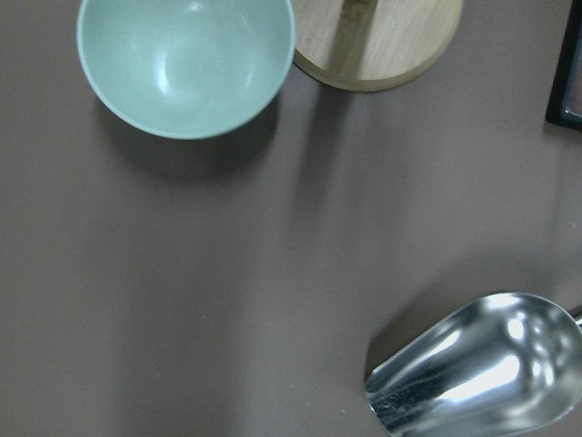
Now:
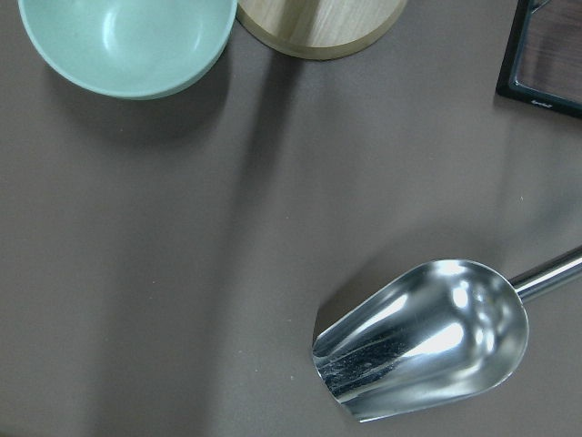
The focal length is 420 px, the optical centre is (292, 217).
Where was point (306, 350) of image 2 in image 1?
[358, 384]
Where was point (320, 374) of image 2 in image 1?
[373, 408]
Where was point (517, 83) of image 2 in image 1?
[568, 111]
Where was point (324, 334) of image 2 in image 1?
[377, 370]
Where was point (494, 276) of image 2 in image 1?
[551, 307]
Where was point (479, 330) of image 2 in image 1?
[536, 363]
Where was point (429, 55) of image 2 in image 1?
[478, 84]
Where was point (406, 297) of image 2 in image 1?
[459, 331]
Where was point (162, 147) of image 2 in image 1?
[212, 181]
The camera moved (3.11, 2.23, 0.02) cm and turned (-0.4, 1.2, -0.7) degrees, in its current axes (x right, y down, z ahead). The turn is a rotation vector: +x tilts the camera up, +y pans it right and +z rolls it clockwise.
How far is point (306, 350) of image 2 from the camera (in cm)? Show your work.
Match in image 1: (358, 384)
Lens distortion: small
Corrected for the turn = (358, 384) rotated by (0.4, -1.2, 0.7) degrees = (347, 381)
Shift in x = 347 - 306 = 41 px
Pixels from centre = 347 - 292 = 55 px
Depth = (focal length × move right - pixels from centre × move ahead) / shift = (420 × 3.11 - 55 × 0.02) / 41 = (1306.2 - 1.1) / 41 = 1305.1 / 41 = 31.8 cm
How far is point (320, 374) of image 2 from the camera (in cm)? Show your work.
Match in image 1: (373, 408)
Lens distortion: small
Corrected for the turn = (373, 408) rotated by (0.4, -1.2, 0.7) degrees = (361, 405)
Shift in x = 361 - 320 = 41 px
Pixels from centre = 361 - 292 = 69 px
Depth = (focal length × move right - pixels from centre × move ahead) / shift = (420 × 3.11 - 69 × 0.02) / 41 = (1306.2 - 1.38) / 41 = 1304.82 / 41 = 31.8 cm
